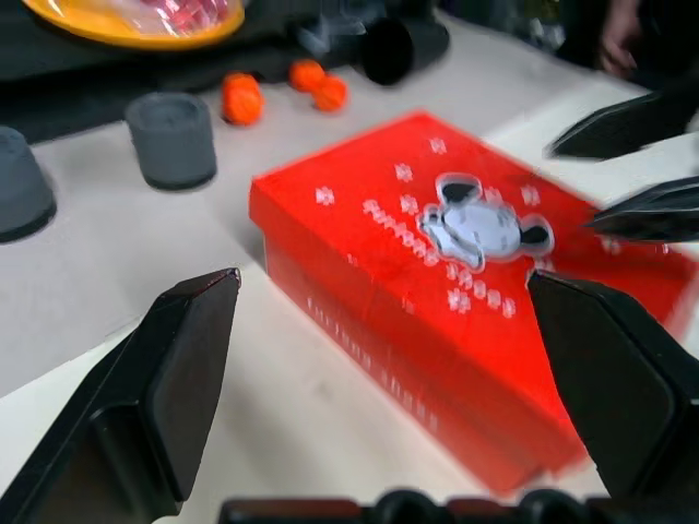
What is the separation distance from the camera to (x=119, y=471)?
0.060 metres

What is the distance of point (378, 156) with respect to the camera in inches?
10.79

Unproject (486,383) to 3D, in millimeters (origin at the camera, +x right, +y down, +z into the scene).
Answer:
(56, 50, 176)

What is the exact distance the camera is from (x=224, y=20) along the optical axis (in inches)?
15.88

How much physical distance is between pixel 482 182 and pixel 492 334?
116 mm

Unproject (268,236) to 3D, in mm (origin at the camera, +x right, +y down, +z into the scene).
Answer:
(-48, -16, 259)

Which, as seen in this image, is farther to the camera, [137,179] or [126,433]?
[137,179]

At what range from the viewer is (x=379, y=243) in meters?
0.218

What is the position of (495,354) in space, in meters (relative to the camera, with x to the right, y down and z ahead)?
(0.061, 0.038, 0.178)

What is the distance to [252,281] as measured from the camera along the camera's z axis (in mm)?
296

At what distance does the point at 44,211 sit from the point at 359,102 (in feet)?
1.098

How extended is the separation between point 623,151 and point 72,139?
43.0 cm

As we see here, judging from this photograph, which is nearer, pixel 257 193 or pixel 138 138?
pixel 257 193

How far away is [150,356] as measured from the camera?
6.5 cm

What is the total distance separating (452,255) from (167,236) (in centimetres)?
21.2

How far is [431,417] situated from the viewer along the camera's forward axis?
222 millimetres

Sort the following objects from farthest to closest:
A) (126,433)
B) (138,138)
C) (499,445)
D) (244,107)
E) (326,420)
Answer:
(244,107) → (138,138) → (326,420) → (499,445) → (126,433)

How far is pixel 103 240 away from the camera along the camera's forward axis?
0.308 meters

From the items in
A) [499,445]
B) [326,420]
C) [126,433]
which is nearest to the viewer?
[126,433]

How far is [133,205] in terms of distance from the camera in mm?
337

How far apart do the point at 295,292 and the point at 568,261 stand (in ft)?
0.518

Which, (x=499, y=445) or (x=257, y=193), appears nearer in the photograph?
(x=499, y=445)

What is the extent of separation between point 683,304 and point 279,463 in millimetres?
214
